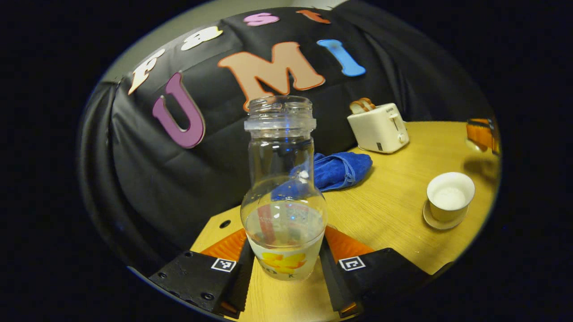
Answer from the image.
the point at [395, 131] further than 19 cm from cam
Answer yes or no.
yes
The point at [304, 269] vs the point at [335, 139], which is nearer the lens?
the point at [304, 269]
Straight-line distance, the point at [321, 227] to the point at [176, 110]?
~59.8 cm
